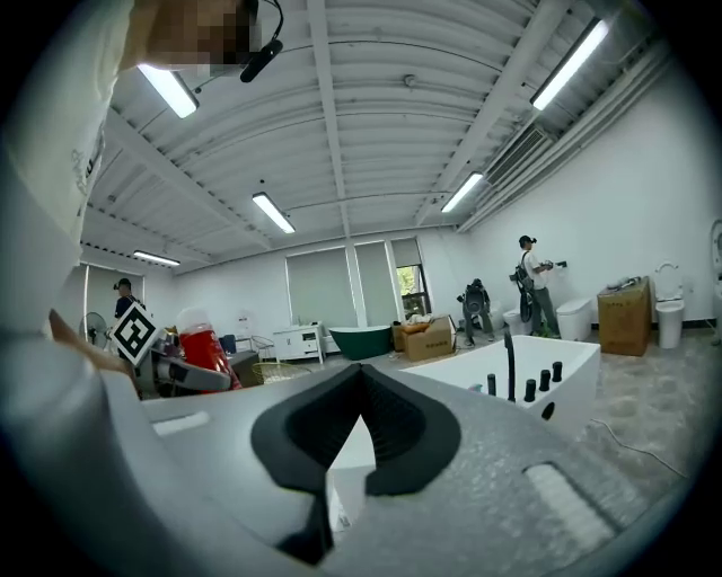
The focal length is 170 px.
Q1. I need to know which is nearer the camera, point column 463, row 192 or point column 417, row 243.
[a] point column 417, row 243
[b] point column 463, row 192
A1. b

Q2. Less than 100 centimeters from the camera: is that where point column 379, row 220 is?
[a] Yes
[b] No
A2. b

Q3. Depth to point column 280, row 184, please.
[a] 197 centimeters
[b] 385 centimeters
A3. a

